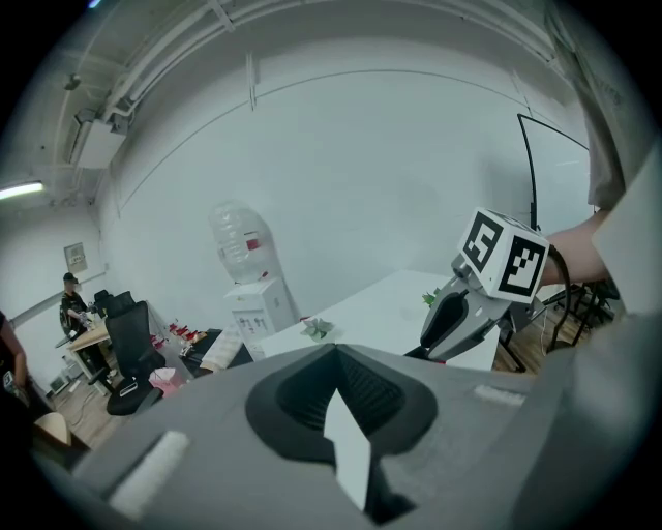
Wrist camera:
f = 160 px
[request] From this vantage point, how far off is point x=242, y=264? Use centimeters. Leave out the unit.
[reply] 83.0
[request] From point x=273, y=333, how far is point x=202, y=297? Use centimeters. Leave out the unit.
[reply] 98.5
[request] Depth estimate for point x=203, y=347, please. Use centimeters. Leave out the unit.
[reply] 86.6
